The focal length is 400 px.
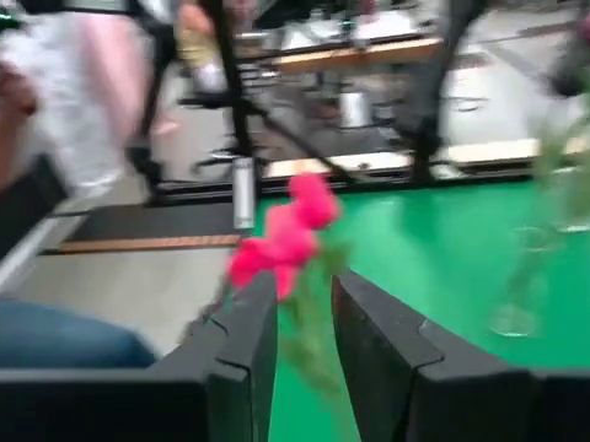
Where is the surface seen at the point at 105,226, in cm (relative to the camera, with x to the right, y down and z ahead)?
(-127.2, 3.7, 257.8)

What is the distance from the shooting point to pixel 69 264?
7.469ft

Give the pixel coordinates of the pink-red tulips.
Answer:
(290, 233)

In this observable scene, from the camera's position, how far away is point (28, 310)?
883 millimetres

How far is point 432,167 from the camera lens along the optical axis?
34.17 inches

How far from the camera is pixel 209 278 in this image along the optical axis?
6.594 feet

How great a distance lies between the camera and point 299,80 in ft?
6.729

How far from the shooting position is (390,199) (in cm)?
85.4

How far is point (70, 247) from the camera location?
95.44 inches

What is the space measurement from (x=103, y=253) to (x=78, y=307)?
43.9cm

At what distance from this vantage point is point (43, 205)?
267.6 cm

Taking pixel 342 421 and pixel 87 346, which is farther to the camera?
pixel 87 346

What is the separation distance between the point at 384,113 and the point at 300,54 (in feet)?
3.113

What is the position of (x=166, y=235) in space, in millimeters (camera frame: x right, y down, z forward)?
(-788, 86, 2389)

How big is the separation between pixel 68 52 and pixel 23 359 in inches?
101.02

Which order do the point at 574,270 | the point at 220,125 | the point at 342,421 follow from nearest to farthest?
the point at 342,421, the point at 574,270, the point at 220,125

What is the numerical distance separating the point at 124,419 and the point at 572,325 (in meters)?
0.649

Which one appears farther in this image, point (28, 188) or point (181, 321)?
point (28, 188)
